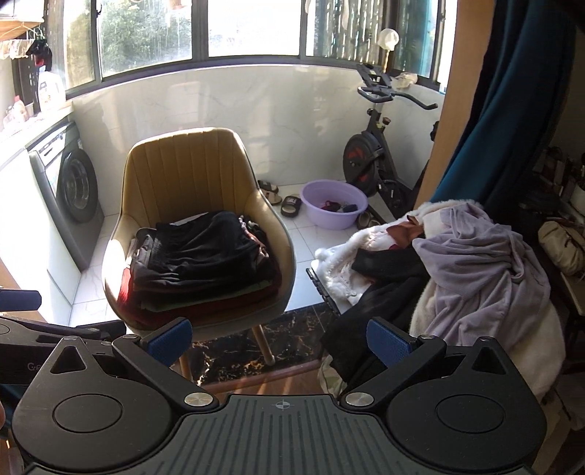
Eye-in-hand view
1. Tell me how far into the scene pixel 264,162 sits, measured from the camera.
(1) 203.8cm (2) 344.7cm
(1)
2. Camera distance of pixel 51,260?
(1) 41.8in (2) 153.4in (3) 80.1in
(1)
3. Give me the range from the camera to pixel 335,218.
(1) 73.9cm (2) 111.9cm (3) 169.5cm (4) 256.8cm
(3)
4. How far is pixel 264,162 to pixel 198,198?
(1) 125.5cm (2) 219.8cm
(1)
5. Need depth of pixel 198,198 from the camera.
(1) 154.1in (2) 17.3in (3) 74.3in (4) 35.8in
(4)
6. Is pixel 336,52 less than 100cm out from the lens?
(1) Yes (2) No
(2)
